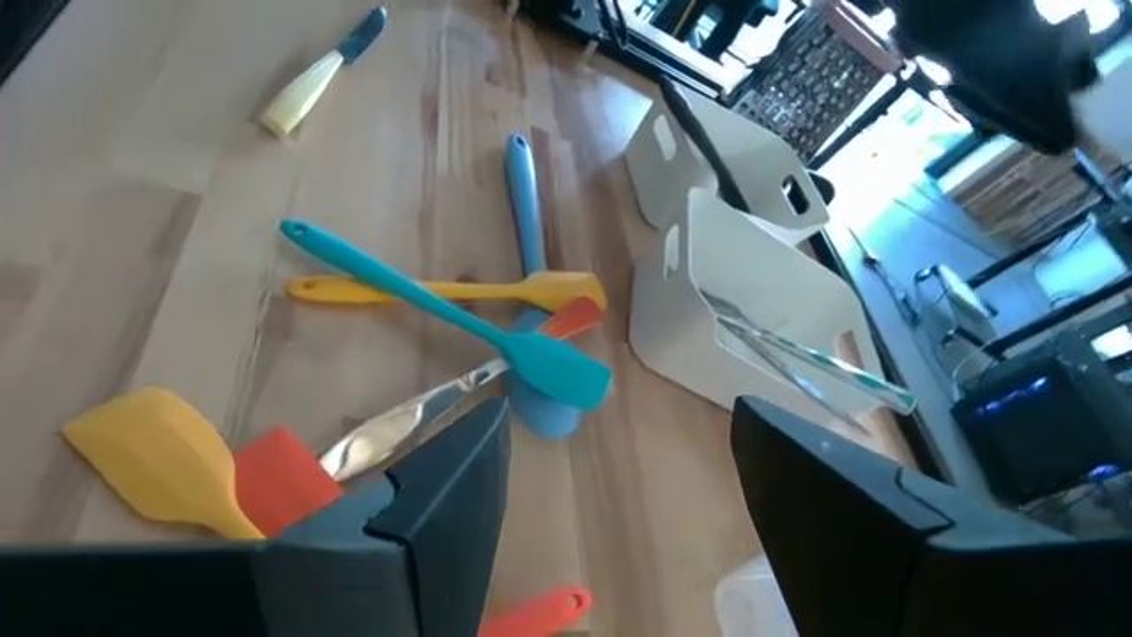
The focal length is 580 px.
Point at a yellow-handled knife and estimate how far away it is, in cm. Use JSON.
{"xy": [301, 94], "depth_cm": 38.3}
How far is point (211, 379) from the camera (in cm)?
26.3
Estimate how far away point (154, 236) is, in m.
0.29
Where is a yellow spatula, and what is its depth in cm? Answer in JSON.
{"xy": [147, 441], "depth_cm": 23.0}
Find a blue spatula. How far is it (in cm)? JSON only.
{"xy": [552, 365], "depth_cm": 34.2}
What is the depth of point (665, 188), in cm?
52.6
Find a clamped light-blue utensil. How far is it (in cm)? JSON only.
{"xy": [552, 418], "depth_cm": 34.6}
